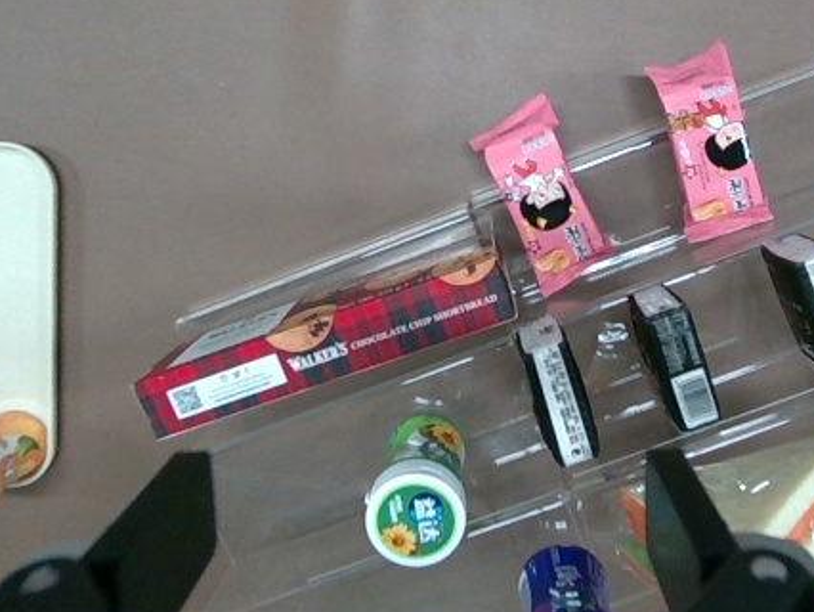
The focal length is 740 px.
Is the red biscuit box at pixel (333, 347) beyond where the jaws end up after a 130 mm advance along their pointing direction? yes
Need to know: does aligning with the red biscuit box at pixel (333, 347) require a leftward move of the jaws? yes
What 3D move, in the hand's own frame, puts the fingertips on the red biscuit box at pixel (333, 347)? 83 mm to the left, 72 mm down, 288 mm forward
